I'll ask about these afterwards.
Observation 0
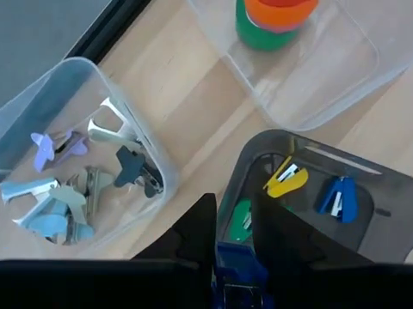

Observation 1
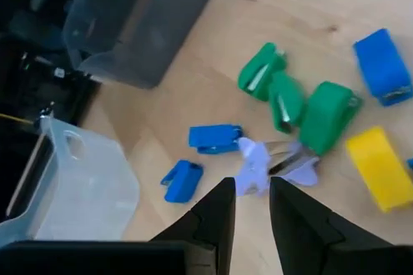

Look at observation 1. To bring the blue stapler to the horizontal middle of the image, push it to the left.
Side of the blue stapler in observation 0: right.
